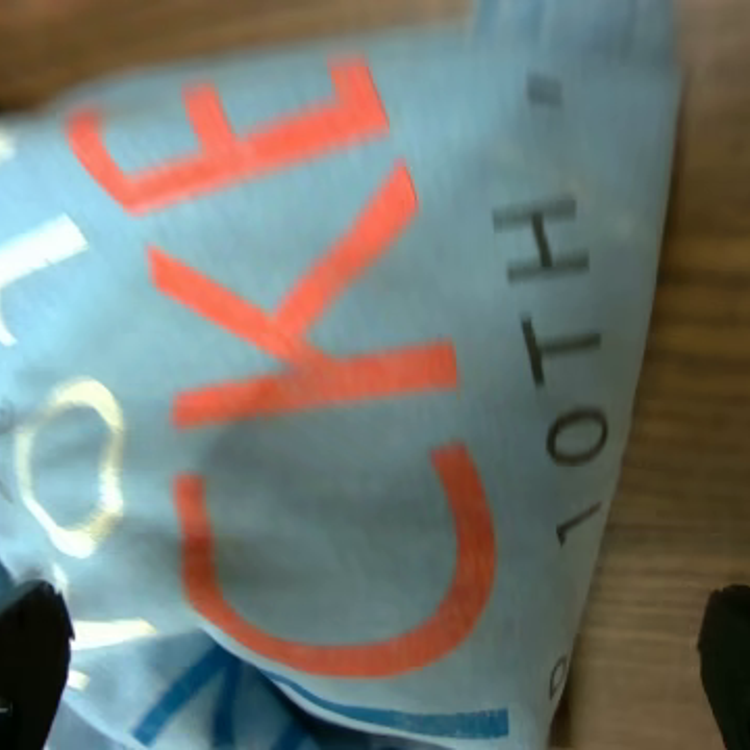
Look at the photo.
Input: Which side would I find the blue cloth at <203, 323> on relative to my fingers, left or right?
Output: left
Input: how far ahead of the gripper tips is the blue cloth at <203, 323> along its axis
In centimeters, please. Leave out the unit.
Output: 5.0
